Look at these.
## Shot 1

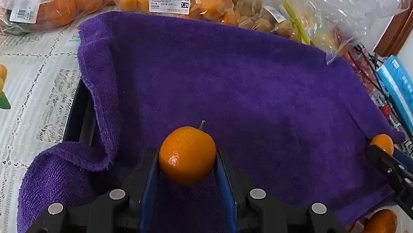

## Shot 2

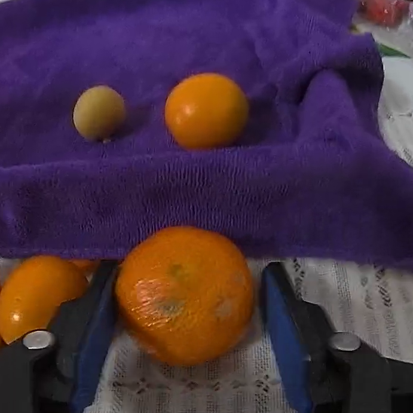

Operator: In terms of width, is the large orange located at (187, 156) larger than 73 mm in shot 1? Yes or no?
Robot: no
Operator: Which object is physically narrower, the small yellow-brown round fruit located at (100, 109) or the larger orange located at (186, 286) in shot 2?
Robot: small yellow-brown round fruit
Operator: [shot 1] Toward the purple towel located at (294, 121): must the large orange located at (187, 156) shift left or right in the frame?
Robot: right
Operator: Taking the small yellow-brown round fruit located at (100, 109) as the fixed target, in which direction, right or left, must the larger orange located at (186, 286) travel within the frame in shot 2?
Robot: left
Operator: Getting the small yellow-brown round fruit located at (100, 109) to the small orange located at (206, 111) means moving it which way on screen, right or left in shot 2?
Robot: right
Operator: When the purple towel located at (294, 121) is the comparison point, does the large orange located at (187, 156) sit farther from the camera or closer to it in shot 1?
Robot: closer
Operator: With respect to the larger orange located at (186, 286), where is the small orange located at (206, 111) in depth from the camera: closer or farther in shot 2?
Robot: farther
